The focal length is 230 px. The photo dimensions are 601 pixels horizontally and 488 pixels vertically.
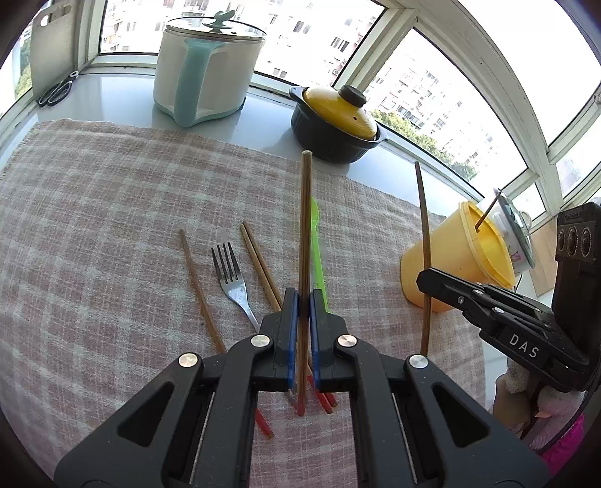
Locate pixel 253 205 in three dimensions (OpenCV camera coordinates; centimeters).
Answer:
(-5.8, -3.9, 27.5)

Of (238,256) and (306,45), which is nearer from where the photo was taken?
(238,256)

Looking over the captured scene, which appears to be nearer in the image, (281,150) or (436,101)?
(281,150)

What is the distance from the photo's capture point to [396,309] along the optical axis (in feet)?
0.950

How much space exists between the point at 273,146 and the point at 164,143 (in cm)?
17.0

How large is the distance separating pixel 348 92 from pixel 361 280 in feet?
0.966

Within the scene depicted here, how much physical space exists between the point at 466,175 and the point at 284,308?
94.0 cm

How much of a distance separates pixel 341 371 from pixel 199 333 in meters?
0.160

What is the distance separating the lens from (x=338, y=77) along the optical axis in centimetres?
44.3

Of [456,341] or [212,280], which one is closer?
[212,280]

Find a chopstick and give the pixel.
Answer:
(305,240)

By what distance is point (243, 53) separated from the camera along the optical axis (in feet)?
0.784

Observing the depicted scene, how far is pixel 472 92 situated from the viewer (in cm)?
42.0

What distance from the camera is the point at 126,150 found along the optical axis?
228mm

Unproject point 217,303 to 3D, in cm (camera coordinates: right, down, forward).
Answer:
(-7.9, 6.2, 20.2)

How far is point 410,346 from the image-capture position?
0.269 m

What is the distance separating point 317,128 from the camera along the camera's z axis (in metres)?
0.328

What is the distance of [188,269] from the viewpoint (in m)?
0.204
